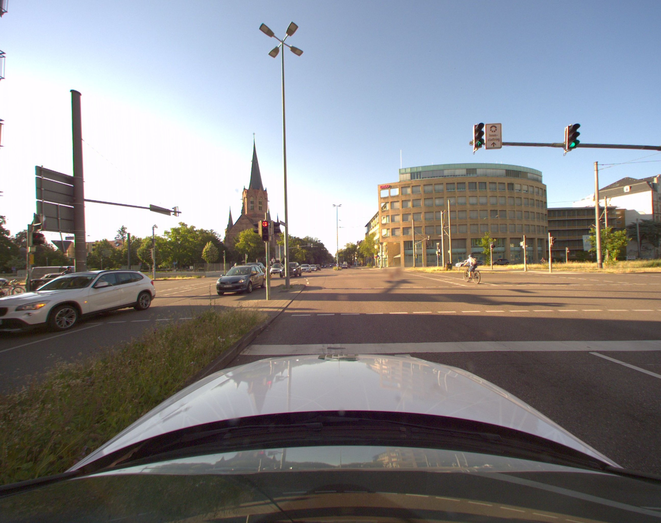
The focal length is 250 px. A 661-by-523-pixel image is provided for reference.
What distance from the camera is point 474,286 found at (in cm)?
1292

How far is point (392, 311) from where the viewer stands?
7.33m

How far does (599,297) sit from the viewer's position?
9159mm

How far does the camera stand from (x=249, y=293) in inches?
502

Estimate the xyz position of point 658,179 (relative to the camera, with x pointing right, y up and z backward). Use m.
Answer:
(97.44, 23.94, -74.54)

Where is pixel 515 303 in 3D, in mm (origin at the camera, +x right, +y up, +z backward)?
(6001, -1428, -8231)

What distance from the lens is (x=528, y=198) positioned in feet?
216

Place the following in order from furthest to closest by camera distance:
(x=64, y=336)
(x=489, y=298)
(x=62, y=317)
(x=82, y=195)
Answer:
(x=82, y=195) → (x=489, y=298) → (x=62, y=317) → (x=64, y=336)

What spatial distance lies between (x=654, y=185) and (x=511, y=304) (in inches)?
4515

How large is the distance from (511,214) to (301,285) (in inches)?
2743

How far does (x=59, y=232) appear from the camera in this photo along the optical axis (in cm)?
1344

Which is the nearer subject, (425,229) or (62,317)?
(62,317)

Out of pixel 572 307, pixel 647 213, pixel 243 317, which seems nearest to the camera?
pixel 243 317

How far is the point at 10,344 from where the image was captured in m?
5.37

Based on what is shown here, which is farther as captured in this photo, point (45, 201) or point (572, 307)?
point (45, 201)

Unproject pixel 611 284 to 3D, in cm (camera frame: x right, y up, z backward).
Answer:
(1464, -129, -1311)

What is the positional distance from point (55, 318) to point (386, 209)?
65048 millimetres

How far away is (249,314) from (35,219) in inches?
464

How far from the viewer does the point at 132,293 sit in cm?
871

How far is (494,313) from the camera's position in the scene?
6.81 meters

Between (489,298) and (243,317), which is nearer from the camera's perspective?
(243,317)

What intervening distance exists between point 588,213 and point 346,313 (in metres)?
106

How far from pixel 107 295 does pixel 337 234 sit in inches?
1935
